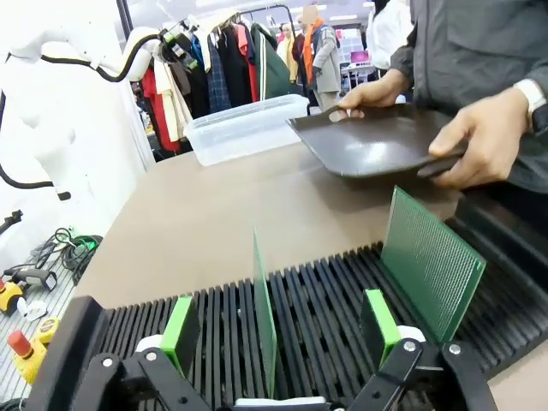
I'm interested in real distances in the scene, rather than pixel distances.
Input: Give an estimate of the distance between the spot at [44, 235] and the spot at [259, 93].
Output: 142.9 cm
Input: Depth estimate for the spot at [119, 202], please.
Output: 191.1 cm
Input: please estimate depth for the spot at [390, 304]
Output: 23.8 cm
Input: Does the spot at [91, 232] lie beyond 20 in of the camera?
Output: yes
